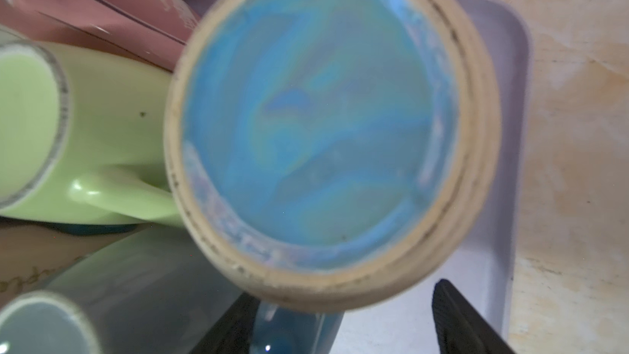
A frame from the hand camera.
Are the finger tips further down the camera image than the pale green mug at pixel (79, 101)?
Yes.

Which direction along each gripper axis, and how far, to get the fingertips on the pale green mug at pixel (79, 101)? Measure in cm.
9.2 cm to the left, 6.4 cm up and 2.1 cm forward.

